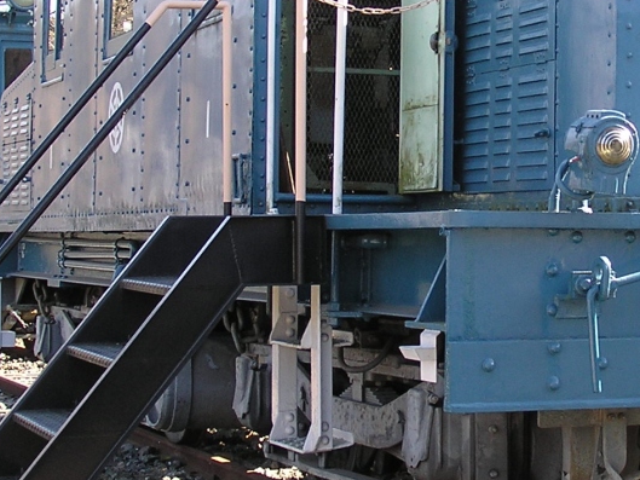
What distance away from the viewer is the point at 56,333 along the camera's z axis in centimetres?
982

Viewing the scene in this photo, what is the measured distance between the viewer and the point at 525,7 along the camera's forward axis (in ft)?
17.6

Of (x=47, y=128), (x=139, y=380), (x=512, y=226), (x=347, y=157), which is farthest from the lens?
(x=47, y=128)

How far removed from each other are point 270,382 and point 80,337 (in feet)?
4.13

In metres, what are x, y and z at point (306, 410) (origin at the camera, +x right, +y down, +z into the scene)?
(-0.05, 0.72, 6.43)

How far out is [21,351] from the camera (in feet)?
52.1

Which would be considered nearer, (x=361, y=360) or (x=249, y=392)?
(x=361, y=360)

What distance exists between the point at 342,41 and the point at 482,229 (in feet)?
4.20

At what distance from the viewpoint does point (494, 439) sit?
223 inches

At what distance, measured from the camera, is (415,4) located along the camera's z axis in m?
5.89

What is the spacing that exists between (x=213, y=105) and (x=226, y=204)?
911mm

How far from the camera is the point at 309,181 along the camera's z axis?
6.64 meters

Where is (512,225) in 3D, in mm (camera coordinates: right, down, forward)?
(601, -45, 4664)

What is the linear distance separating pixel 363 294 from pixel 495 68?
0.99 m

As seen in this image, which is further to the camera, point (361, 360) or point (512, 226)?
point (361, 360)

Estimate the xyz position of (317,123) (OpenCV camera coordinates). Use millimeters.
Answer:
(-10, -525, 6795)

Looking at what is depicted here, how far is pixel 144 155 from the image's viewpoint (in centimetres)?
763

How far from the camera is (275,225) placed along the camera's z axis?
226 inches

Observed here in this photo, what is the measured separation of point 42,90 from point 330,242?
14.8 ft

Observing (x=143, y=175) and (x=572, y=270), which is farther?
(x=143, y=175)

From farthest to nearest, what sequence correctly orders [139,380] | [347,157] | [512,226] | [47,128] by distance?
1. [47,128]
2. [347,157]
3. [139,380]
4. [512,226]

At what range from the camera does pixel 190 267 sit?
554 cm

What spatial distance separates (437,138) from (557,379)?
1336 millimetres
